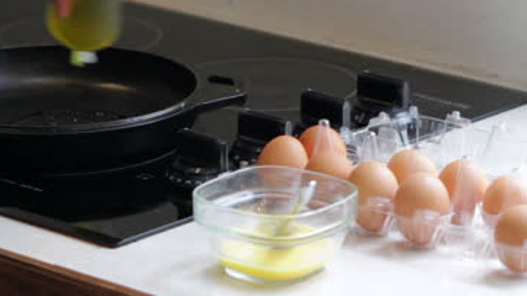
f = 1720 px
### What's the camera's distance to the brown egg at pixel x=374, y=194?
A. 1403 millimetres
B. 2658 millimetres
A. 1403 millimetres

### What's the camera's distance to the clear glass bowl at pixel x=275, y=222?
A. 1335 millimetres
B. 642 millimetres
A. 1335 millimetres

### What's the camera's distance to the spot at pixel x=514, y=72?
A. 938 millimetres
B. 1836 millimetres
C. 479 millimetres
B. 1836 millimetres

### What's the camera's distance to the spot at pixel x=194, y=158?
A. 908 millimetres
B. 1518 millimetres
B. 1518 millimetres

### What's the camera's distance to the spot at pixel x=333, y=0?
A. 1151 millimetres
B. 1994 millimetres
B. 1994 millimetres

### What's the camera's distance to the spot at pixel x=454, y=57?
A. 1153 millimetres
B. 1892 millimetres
B. 1892 millimetres

